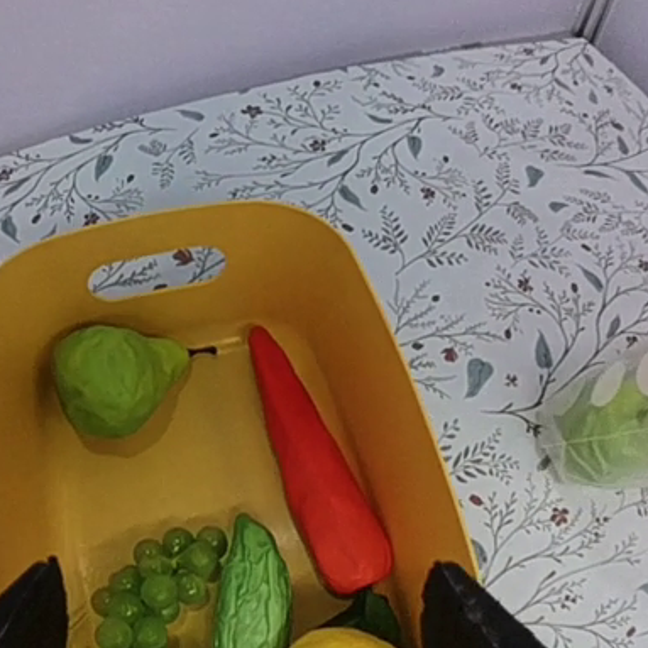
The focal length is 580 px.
- Coming at the red-orange tapered vegetable located at x=344, y=537 from the side opposite the green pear located at x=115, y=373: is that the right or left in the camera image?
[1] right [2] left
- 1
- Which of the two gets the smaller horizontal pixel coordinate, the green pear located at x=115, y=373 or the red-orange tapered vegetable located at x=344, y=537?
[1] the red-orange tapered vegetable [2] the green pear
- 2
